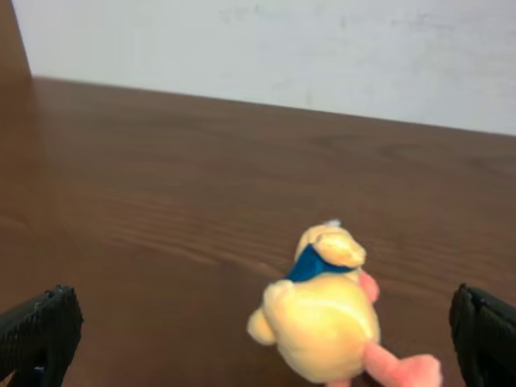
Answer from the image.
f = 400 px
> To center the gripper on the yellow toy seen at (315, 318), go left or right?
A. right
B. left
A.
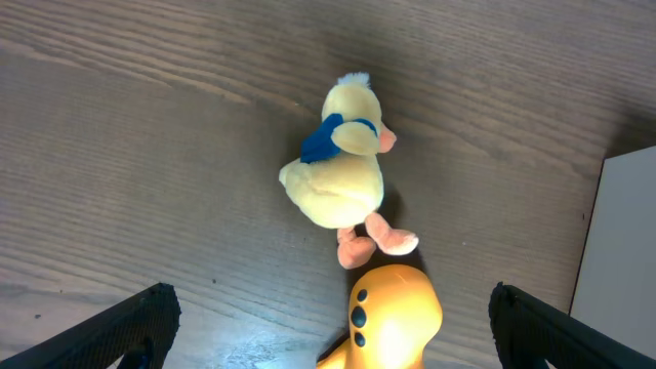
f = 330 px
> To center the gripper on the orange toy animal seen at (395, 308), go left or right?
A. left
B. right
B.
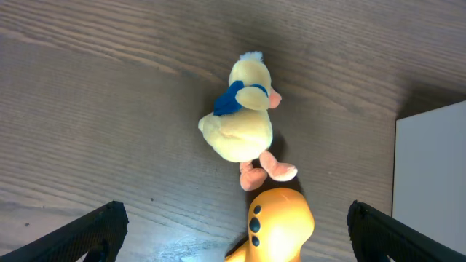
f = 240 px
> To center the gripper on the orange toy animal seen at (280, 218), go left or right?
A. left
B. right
B.
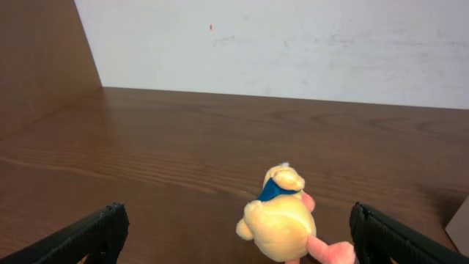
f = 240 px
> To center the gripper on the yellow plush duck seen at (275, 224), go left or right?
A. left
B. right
B.
